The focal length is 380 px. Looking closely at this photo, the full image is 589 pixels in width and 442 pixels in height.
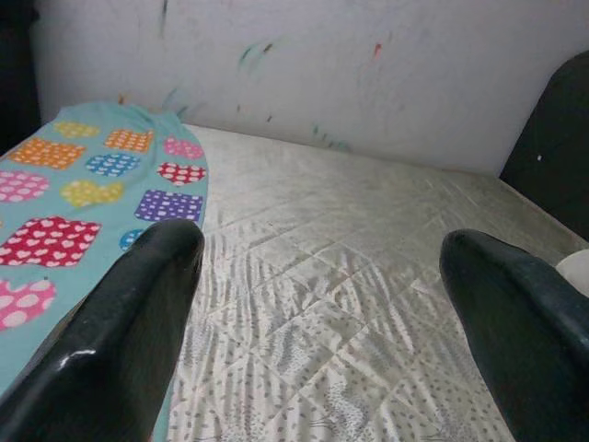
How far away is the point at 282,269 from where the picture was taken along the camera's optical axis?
734mm

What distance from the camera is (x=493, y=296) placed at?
7.8 centimetres

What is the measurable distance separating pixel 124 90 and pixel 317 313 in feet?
3.520

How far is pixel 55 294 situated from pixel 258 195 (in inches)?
20.66

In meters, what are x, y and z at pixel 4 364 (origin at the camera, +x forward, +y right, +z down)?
(0.451, -0.355, 0.177)

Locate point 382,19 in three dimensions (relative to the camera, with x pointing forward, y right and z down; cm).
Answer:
(127.9, 29.0, -68.0)

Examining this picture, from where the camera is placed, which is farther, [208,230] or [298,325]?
[208,230]

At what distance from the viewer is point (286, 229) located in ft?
2.837

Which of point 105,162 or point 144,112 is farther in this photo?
point 144,112

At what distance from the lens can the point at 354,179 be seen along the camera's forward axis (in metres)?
1.235

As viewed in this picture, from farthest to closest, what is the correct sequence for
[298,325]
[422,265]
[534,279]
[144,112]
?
1. [144,112]
2. [422,265]
3. [298,325]
4. [534,279]

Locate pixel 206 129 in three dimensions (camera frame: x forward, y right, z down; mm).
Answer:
(1312, -321, -312)

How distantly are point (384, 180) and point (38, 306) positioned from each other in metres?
1.052

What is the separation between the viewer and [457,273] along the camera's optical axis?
0.094 m

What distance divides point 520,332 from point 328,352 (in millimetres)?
542

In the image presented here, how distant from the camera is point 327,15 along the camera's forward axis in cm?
125.1

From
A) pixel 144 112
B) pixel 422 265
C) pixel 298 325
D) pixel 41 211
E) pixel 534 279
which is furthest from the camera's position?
pixel 144 112

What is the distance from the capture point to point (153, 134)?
3.693 ft

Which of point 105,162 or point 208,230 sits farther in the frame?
point 105,162

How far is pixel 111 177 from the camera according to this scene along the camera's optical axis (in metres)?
0.873

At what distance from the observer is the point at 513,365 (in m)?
0.072

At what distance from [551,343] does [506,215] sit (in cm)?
137.9

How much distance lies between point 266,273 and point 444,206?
738 millimetres
